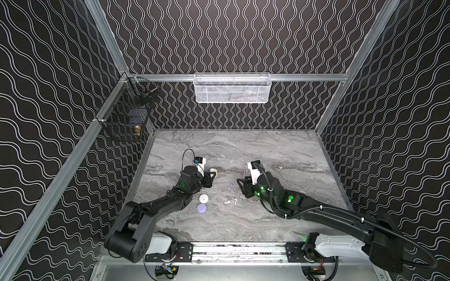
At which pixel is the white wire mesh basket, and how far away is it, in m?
(246, 90), 0.967 m
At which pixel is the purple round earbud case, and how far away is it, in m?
(202, 207), 0.874 m
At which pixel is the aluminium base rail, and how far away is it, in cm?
(202, 253), 77.3 cm
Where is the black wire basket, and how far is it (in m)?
(125, 114), 0.952 m
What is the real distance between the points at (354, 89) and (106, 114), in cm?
121.5
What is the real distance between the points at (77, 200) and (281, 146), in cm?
105.1
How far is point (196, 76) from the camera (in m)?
0.927
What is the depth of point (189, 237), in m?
0.806
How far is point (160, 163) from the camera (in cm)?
105.5
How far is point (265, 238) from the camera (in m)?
0.804
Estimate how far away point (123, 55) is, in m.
0.870
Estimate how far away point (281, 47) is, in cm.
85.5
